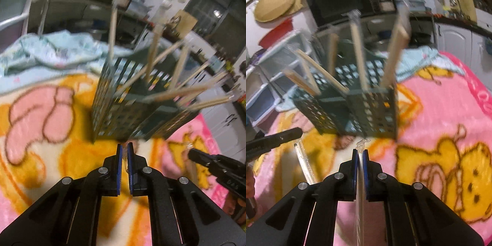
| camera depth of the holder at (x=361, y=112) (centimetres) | 16.2 |
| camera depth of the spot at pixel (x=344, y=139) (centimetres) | 22.7 |
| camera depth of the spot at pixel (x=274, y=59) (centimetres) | 42.7 |
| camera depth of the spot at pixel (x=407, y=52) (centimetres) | 43.0 |
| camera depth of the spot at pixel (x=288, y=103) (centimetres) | 39.5 |
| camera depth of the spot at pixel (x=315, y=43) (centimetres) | 48.3 |
